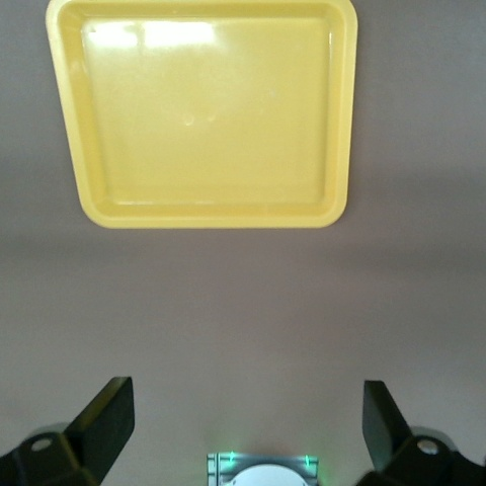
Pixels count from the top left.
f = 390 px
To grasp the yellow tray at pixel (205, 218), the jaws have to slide left.
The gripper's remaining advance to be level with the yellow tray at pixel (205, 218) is 13.7 in.
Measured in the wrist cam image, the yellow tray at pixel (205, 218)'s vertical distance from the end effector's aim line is 2.1 in up.
